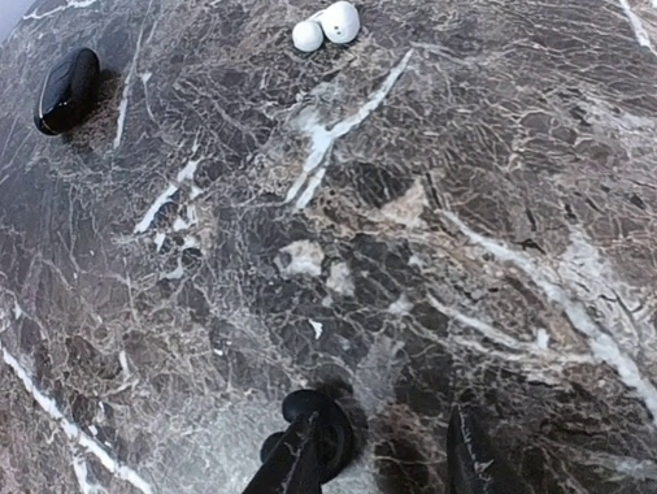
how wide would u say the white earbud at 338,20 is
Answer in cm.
1.5 centimeters
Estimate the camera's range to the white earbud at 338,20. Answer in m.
0.155 meters
